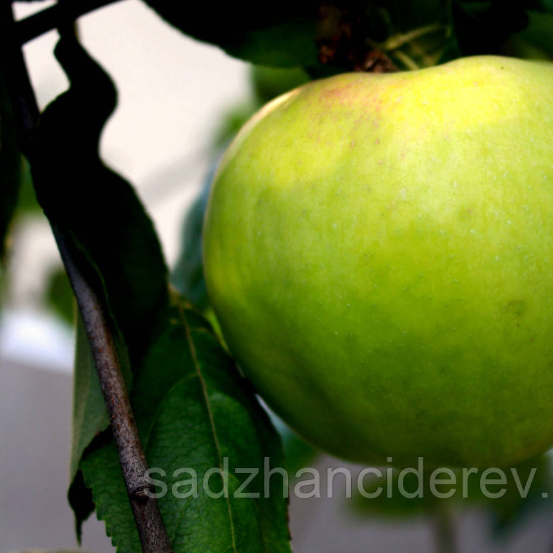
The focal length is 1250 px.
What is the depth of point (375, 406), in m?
0.232
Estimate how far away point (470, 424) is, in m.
0.234
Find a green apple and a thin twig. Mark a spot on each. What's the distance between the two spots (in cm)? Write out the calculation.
Green apple: pixel (433, 258), depth ≈ 22.0 cm
Thin twig: pixel (118, 405), depth ≈ 21.9 cm
Offset across the image ≈ 6.1 cm
Depth offset = 22.0 − 21.9 = 0.1 cm
Distance = √(offset across the image² + depth offset²) = √(6.1² + 0.1²) = 6.1 cm
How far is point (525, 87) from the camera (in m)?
0.235
